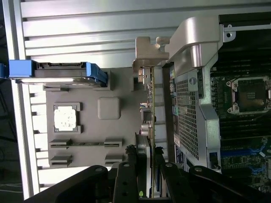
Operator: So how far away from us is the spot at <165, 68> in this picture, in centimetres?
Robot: About 33.8 centimetres.
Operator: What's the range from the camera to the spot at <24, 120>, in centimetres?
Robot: About 35.8 centimetres.
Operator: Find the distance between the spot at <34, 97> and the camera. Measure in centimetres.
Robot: About 35.6 centimetres.
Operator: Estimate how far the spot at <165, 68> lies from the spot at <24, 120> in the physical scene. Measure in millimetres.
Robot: About 321 millimetres.
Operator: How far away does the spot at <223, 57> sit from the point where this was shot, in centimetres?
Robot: About 33.4 centimetres.
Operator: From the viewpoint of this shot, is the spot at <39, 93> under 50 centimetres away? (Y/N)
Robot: Y.
